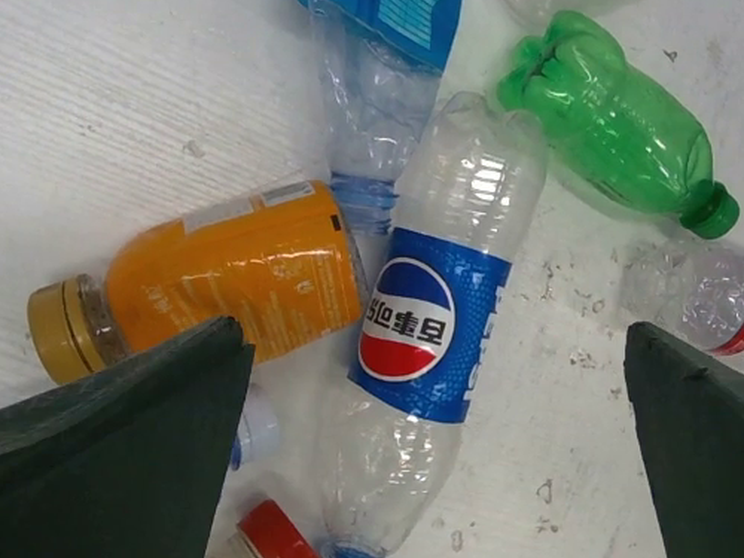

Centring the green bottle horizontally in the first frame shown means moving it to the left.
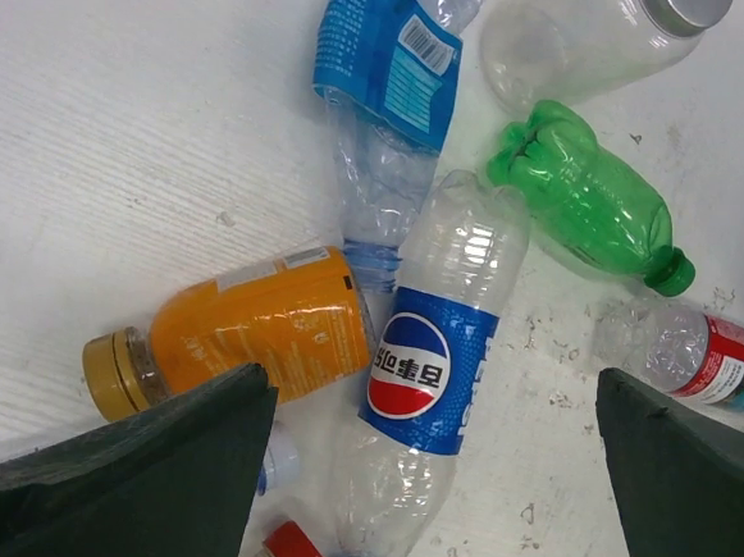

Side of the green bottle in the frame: right.
